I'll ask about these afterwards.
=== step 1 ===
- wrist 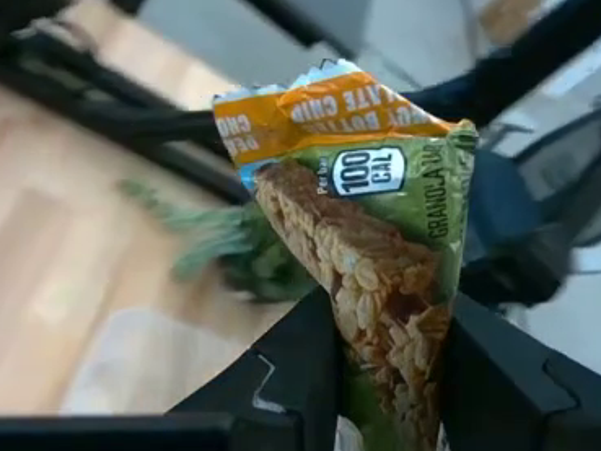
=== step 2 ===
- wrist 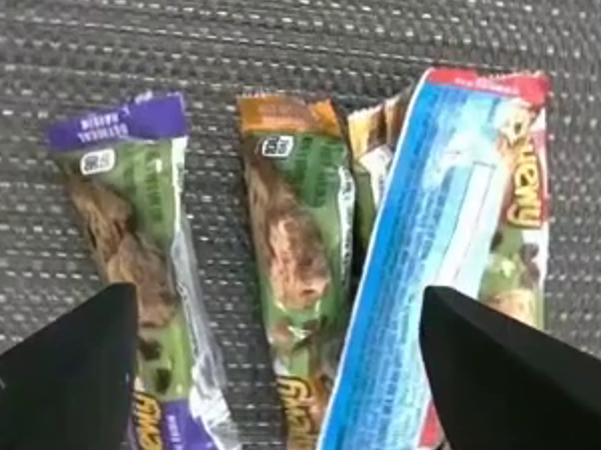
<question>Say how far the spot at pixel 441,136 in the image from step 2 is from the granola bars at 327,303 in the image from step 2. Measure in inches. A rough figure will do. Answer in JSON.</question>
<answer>{"value_in": 2}</answer>
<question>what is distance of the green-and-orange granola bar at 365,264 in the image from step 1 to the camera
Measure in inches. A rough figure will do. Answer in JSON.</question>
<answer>{"value_in": 3}</answer>
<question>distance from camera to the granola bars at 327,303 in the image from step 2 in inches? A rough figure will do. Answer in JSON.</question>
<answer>{"value_in": 8}</answer>
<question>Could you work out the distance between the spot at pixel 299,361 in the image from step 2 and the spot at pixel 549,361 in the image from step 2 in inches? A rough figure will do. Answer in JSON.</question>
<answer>{"value_in": 5}</answer>
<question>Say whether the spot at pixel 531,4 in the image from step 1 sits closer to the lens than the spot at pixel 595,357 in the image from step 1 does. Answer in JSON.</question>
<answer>{"value": false}</answer>
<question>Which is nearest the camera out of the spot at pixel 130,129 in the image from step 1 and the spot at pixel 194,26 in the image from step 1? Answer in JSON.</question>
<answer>{"value": "spot at pixel 130,129 in the image from step 1"}</answer>
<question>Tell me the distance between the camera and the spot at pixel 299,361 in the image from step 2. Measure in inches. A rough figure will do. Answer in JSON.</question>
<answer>{"value_in": 8}</answer>
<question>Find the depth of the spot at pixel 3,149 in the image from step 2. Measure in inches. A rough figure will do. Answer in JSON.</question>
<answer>{"value_in": 7}</answer>
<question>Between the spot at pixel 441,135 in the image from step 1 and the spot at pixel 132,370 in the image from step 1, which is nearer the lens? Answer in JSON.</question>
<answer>{"value": "spot at pixel 441,135 in the image from step 1"}</answer>
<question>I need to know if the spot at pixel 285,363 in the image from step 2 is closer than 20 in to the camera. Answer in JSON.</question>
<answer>{"value": true}</answer>
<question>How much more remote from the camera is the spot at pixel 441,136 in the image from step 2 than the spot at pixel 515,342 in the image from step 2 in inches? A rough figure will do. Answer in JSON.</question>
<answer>{"value_in": 4}</answer>
